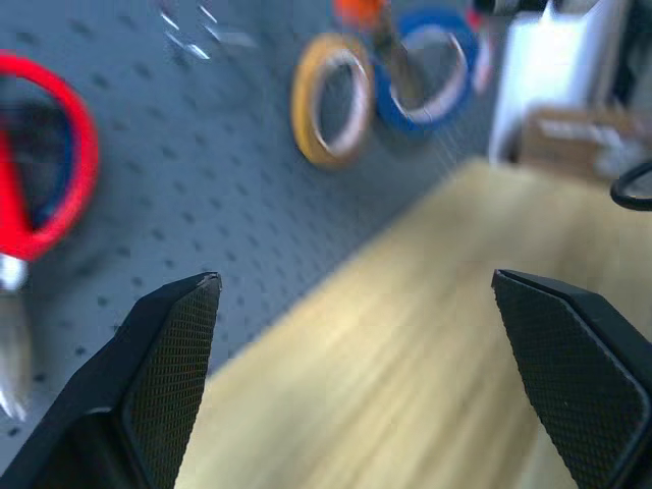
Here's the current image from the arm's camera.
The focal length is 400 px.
[request] Need depth of point (232, 100) from the camera. Tell me briefly.
[reply] The distance between the lens and point (232, 100) is 26.1 cm.
[request] Depth reading at point (134, 64)? Tell me briefly.
[reply] In this image, the depth of point (134, 64) is roughly 20.7 cm.
[request] Of point (381, 393) and point (139, 323), which has the smaller depth? Tell me briefly.
[reply] Between point (381, 393) and point (139, 323), the one more in the foreground is point (139, 323).
[request] Give the depth of point (117, 305) relative to the camera. Tell me briefly.
[reply] Point (117, 305) has a depth from the camera of 24.3 cm.
[request] Compute the depth of point (216, 160) in camera coordinates. Tell me briefly.
[reply] Point (216, 160) has a depth from the camera of 26.8 cm.
